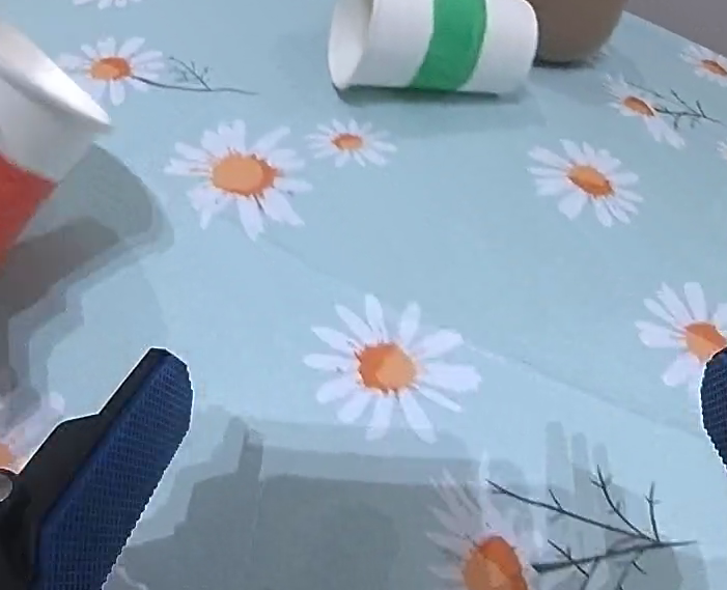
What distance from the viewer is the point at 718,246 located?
0.272 m

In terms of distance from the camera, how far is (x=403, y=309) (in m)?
0.225

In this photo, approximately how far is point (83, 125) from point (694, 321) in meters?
0.233

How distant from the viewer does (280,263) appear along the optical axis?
0.229 meters

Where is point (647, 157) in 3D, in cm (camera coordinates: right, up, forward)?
(15.1, 7.0, 31.1)

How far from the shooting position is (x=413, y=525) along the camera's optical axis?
175 mm

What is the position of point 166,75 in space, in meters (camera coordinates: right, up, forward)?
(-0.100, 0.104, 0.292)

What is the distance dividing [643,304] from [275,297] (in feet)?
0.474

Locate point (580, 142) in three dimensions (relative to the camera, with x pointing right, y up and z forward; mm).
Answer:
(111, 77, 308)

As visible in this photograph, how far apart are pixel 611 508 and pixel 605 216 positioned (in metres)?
0.141

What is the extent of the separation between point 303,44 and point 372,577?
271 millimetres

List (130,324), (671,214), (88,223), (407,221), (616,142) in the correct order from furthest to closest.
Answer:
(616,142), (671,214), (407,221), (88,223), (130,324)

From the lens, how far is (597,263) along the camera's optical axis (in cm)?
25.3

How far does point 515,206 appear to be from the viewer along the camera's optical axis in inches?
10.56

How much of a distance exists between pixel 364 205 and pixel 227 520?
0.137 metres

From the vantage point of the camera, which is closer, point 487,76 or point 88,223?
point 88,223

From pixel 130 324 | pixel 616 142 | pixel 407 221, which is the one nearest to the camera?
pixel 130 324

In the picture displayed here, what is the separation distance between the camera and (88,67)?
286 mm

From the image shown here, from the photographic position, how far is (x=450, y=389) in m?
0.206

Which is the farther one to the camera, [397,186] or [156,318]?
[397,186]

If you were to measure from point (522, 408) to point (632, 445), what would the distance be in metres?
0.041

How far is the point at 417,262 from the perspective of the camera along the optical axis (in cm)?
23.9

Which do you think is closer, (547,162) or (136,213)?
(136,213)
